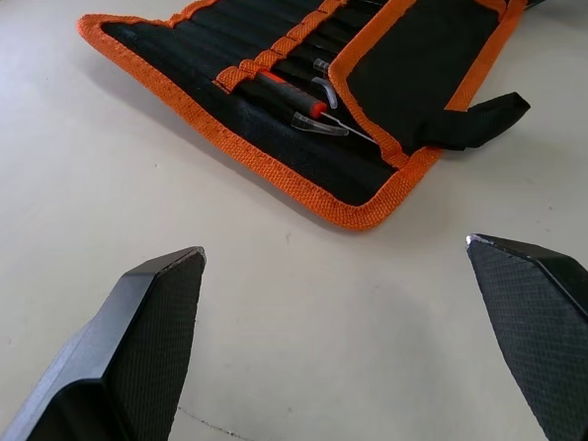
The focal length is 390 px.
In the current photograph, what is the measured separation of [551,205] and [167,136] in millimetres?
183

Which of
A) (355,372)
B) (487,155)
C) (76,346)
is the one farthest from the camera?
(487,155)

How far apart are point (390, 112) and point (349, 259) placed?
0.073 meters

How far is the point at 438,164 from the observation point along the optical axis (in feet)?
0.602

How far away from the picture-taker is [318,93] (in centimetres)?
18.9

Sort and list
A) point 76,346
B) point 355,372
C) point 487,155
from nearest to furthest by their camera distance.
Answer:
point 76,346
point 355,372
point 487,155

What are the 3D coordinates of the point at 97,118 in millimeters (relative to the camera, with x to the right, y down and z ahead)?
(-100, -52, 197)

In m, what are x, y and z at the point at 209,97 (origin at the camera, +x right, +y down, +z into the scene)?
(-0.038, -0.055, 0.174)

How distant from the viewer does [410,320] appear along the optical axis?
141 millimetres

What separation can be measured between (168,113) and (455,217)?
0.147 metres

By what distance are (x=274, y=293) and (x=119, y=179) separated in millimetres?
89

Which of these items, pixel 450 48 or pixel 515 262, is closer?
pixel 515 262

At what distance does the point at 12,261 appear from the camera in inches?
5.95

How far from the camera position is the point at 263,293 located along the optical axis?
0.146 metres

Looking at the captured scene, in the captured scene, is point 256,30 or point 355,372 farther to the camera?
point 256,30

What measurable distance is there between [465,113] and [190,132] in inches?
5.15

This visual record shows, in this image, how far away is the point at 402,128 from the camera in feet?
0.572

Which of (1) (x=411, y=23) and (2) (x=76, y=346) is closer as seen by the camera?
(2) (x=76, y=346)

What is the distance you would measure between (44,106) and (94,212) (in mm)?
80

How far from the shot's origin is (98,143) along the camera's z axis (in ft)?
0.614

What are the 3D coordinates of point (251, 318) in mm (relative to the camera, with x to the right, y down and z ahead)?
(-15, 35, 140)

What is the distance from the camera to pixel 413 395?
0.127m

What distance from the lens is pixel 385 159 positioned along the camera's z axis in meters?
0.166
